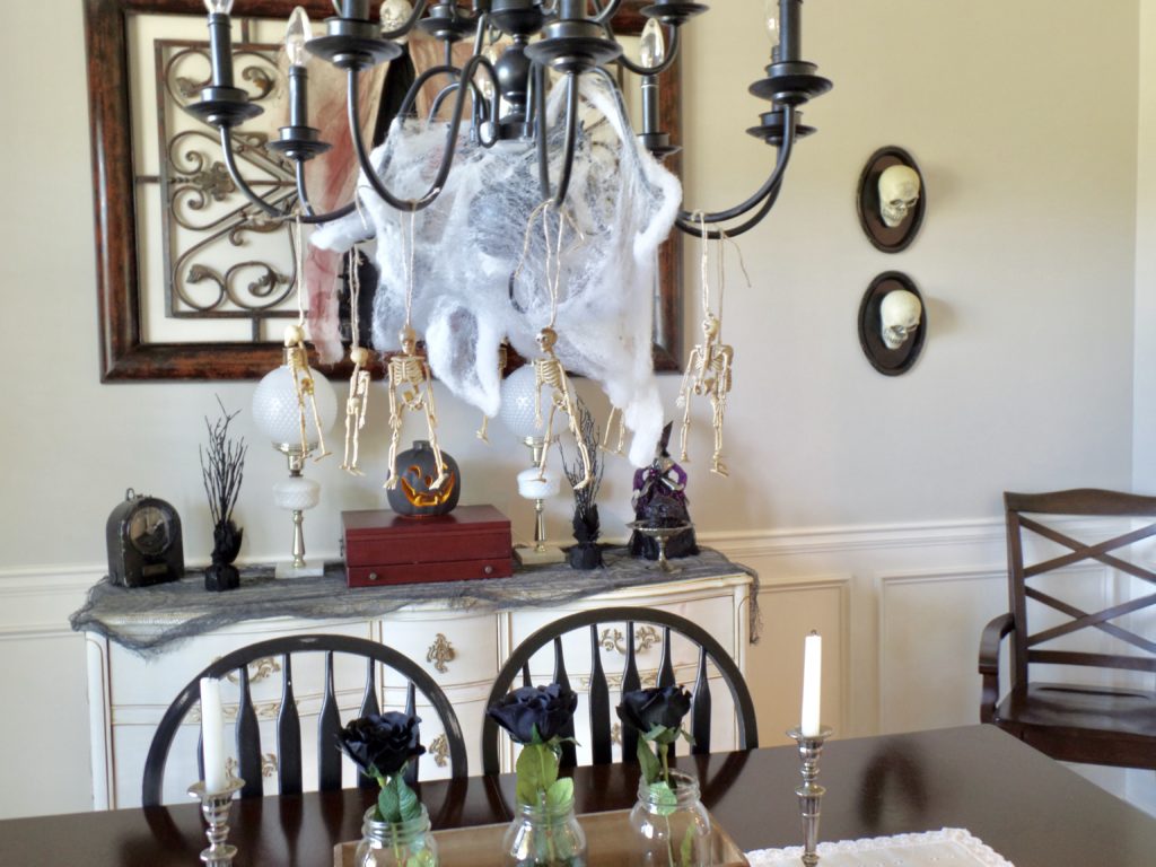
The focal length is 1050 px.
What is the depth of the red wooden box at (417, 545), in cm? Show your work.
Edge pixels: (342, 550), (512, 540)
Real size ≈ 37.1 cm
Size in pixels = √((512 - 342)² + (550 - 540)²) = 170 px
Distance from the camera = focal length · real size / size in pixels = 1050 · 37.1 / 170 = 229.1 cm
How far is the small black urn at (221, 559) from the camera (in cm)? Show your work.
Edge pixels: (226, 519), (222, 591)
Real size ≈ 15.6 cm
Size in pixels = √((226 - 222)² + (591 - 519)²) = 72 px
Distance from the camera = focal length · real size / size in pixels = 1050 · 15.6 / 72 = 227.5 cm
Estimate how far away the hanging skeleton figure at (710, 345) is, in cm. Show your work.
Edge pixels: (702, 212), (687, 461)
Real size ≈ 29.7 cm
Size in pixels = √((702 - 687)² + (461 - 212)²) = 249 px
Distance from the camera = focal length · real size / size in pixels = 1050 · 29.7 / 249 = 125.2 cm
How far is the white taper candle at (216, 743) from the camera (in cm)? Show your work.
Edge pixels: (211, 678), (216, 793)
Real size ≈ 11.2 cm
Size in pixels = √((216 - 211)² + (793 - 678)²) = 115 px
Distance from the camera = focal length · real size / size in pixels = 1050 · 11.2 / 115 = 102.3 cm
